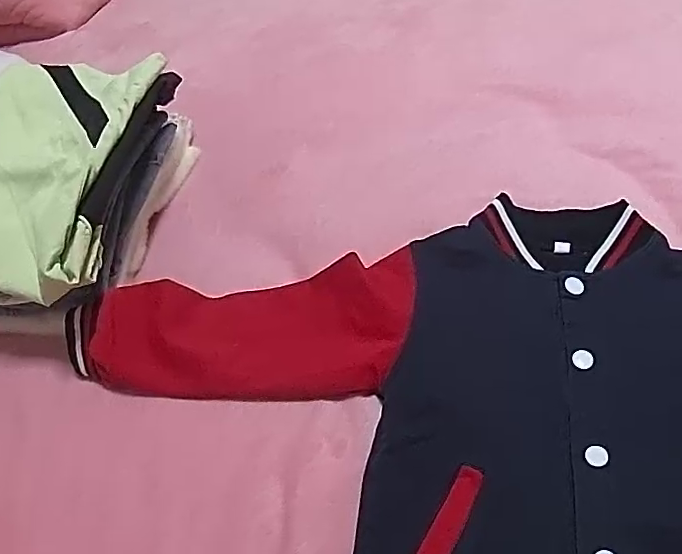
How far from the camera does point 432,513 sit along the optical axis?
0.405 meters

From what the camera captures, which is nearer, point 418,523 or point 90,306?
point 418,523

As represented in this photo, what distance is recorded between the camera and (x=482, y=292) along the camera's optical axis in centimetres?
53.0

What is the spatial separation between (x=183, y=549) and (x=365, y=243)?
33.2cm

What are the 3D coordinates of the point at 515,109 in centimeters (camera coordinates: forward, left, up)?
(74.0, -20.8, 21.8)

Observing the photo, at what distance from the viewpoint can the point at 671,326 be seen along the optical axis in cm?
47.2

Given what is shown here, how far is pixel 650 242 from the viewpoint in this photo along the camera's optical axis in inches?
21.30

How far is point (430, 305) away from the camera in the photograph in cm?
53.1

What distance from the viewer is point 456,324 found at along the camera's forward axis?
0.512 metres

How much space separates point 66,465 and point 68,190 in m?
0.260

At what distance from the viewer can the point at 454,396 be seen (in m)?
0.467

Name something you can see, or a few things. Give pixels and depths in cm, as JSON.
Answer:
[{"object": "pink plush bed cover", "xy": [483, 62], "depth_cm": 82.6}, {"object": "pale green garment", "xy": [30, 201], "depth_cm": 56.9}]

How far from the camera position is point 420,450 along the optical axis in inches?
17.45

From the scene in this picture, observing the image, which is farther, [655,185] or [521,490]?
[655,185]

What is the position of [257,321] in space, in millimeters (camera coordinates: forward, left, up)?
(561, 76, -39)

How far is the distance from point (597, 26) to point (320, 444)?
0.794 metres

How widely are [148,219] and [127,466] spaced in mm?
302
